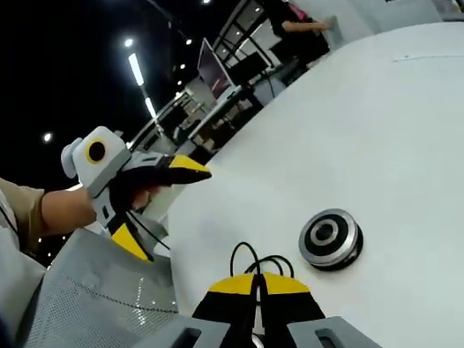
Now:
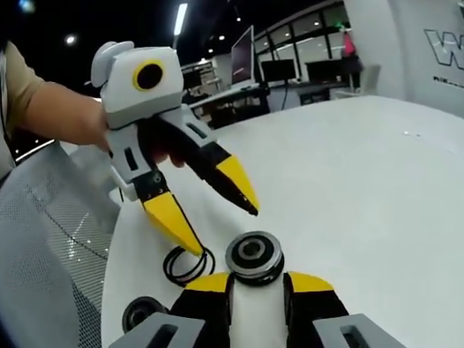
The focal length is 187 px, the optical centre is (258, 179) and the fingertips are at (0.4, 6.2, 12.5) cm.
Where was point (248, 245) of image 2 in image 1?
[319, 229]
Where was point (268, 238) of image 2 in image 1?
[338, 214]
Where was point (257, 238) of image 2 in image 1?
[326, 218]
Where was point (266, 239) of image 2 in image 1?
[337, 216]
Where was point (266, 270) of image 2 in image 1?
[345, 247]
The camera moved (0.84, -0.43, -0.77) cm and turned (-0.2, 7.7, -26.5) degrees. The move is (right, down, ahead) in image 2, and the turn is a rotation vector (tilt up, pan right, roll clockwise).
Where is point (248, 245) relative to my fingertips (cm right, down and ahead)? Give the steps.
In image 1: (319, 229)
Lens distortion: too large to triangulate
Depth ≈ 13.3 cm
Right of the camera = (x − centre x) × depth / focal length = (248 − 258) × 13.3 / 187 = -0.7 cm
Down from the camera = (y − centre y) × depth / focal length = (245 − 179) × 13.3 / 187 = 4.7 cm
From the fingertips = (right, down, depth) − fingertips = (-0.7, 4.7, 13.3) − (0.4, 6.2, 12.5) = (-1.1, -1.5, 0.8) cm
Between the fingers? maybe
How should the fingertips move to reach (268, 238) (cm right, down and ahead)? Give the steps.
In image 1: (338, 214)
Lens distortion: too large to triangulate
Depth ≈ 13.4 cm
Right of the camera = (x − centre x) × depth / focal length = (268 − 258) × 13.4 / 187 = 0.7 cm
Down from the camera = (y − centre y) × depth / focal length = (238 − 179) × 13.4 / 187 = 4.2 cm
From the fingertips = (right, down, depth) − fingertips = (0.7, 4.2, 13.4) − (0.4, 6.2, 12.5) = (0.3, -2.0, 0.9) cm
Between the fingers? no
